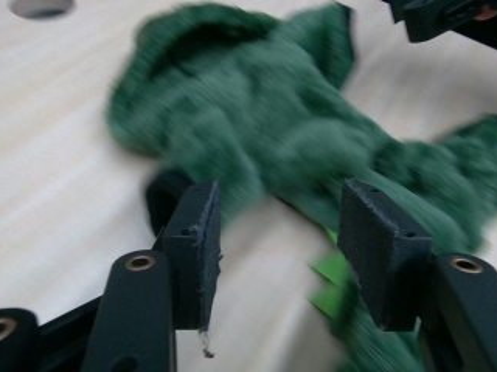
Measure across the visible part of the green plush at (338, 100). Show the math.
Actual size ≈ 12.1 cm
Endpoints: (322, 225), (349, 23)
Apparent size = sqrt((349 - 322)^2 + (225 - 23)^2) = 204 px
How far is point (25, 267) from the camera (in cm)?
16.2
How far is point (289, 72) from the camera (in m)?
0.182
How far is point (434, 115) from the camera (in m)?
0.270
